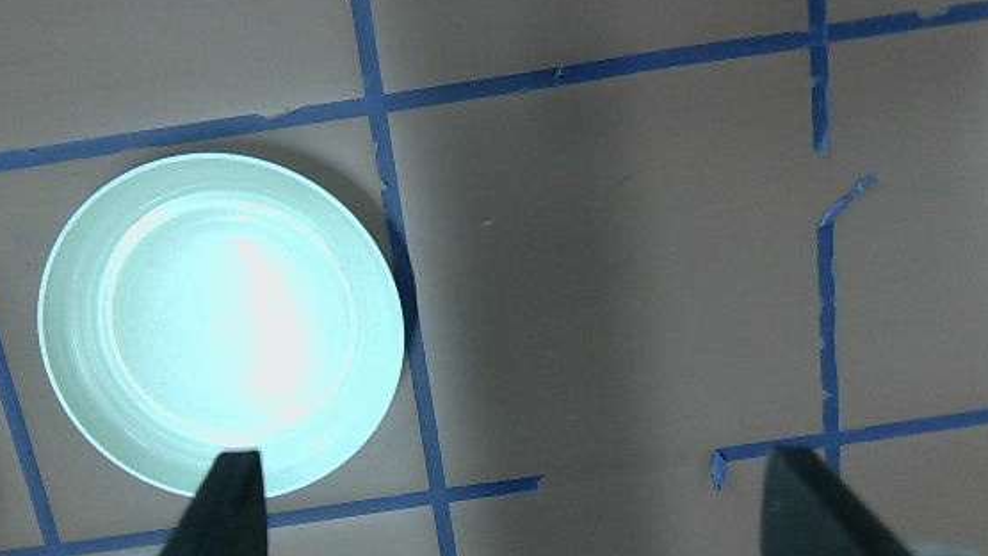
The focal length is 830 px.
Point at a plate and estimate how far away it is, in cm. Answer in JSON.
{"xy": [221, 309], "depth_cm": 46.8}
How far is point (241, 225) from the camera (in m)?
0.46
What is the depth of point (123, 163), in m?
0.45
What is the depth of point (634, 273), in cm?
47.3
